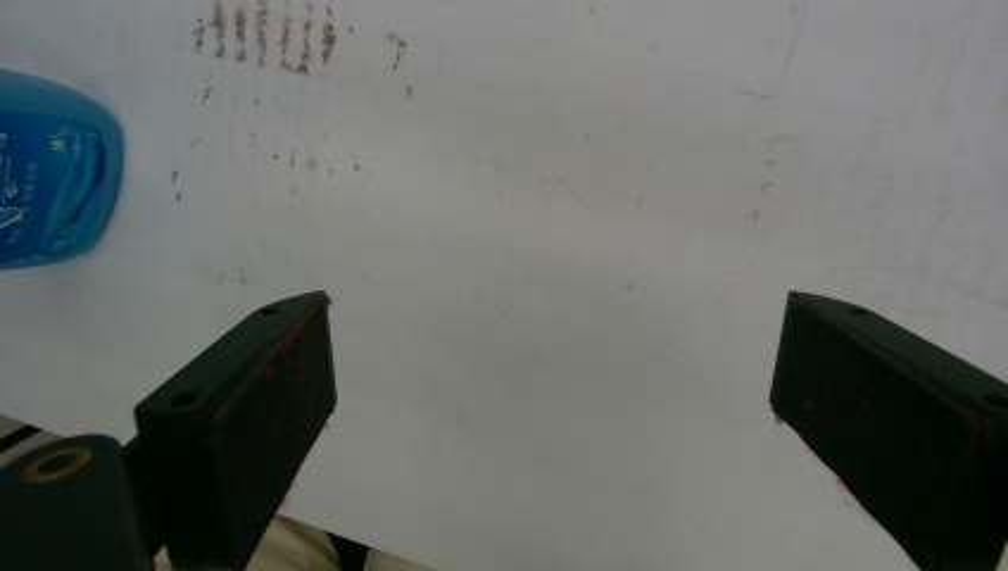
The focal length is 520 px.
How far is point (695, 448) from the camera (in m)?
0.24
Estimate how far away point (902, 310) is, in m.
0.22
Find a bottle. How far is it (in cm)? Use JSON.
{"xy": [53, 167], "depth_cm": 24.2}
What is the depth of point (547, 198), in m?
0.24
